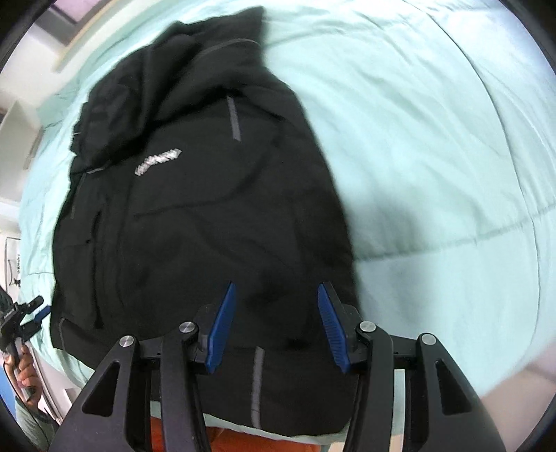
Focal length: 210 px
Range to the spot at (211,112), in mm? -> It's 216 mm away.
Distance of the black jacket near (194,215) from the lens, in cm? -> That's 19.1 cm.
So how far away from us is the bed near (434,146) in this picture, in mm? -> 158 mm from the camera.
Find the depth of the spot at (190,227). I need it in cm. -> Roughly 18.9 cm.
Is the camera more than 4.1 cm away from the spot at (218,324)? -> yes
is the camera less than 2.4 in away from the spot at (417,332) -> no
